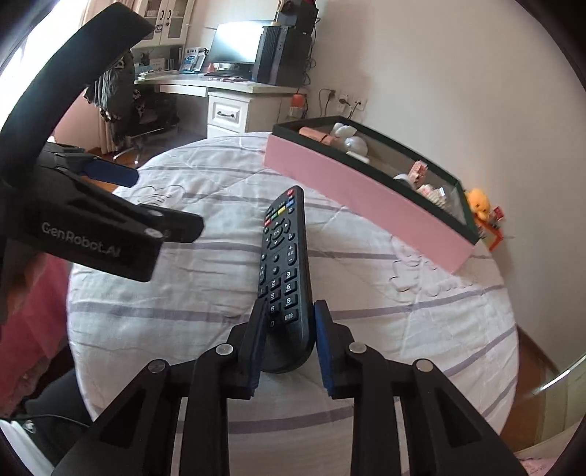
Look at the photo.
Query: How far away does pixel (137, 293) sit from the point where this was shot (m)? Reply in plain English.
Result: Maybe 0.125 metres.
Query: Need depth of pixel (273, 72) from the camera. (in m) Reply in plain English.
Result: About 0.917 metres from the camera.
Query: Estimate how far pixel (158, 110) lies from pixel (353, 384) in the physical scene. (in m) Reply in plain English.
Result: I get 1.999 metres.
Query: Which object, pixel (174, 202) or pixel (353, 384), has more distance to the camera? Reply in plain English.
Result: Pixel (174, 202), it's more distant.
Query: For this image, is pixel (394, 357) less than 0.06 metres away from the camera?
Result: no
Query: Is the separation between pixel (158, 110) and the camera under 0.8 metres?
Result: no
